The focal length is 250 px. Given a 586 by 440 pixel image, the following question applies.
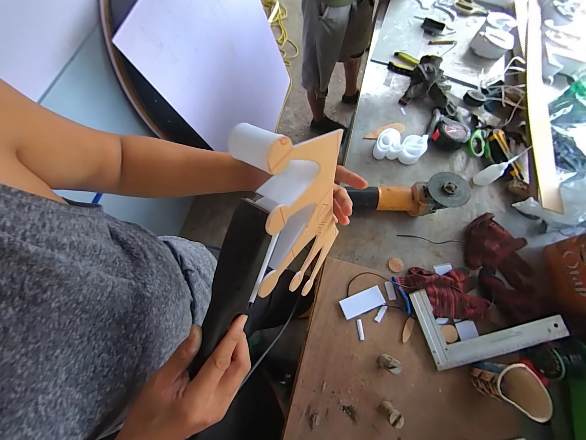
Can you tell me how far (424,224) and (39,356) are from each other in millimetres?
682

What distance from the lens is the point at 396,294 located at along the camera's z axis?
0.527 metres

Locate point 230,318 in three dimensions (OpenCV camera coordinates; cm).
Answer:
(-6.8, 10.6, 26.5)

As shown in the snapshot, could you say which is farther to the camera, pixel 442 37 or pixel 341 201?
pixel 442 37

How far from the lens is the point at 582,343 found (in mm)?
471

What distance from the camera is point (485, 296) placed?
53.1cm

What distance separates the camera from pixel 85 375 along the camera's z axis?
10.15 inches

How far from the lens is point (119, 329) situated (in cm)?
28.5

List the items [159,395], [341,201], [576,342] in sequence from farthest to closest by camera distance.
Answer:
1. [576,342]
2. [341,201]
3. [159,395]

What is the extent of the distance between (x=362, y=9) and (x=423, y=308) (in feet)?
3.787

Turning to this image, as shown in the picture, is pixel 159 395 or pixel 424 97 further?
pixel 424 97

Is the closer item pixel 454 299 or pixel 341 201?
pixel 341 201

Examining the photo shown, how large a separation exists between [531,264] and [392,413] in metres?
0.466

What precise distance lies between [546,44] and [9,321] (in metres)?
1.298

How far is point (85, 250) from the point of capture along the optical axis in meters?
0.255

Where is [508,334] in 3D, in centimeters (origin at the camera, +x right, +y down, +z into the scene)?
(42.0, 22.3, 47.9)

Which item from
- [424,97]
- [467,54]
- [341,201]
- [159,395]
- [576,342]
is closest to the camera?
[159,395]

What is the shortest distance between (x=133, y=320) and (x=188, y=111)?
83.4cm

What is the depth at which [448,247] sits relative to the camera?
1.917 feet

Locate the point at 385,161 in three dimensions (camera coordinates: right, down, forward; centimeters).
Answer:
(25.3, -15.9, 67.0)

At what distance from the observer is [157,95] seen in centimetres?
83.2

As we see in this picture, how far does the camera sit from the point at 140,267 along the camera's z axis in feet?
1.088

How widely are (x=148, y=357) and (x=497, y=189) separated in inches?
32.83
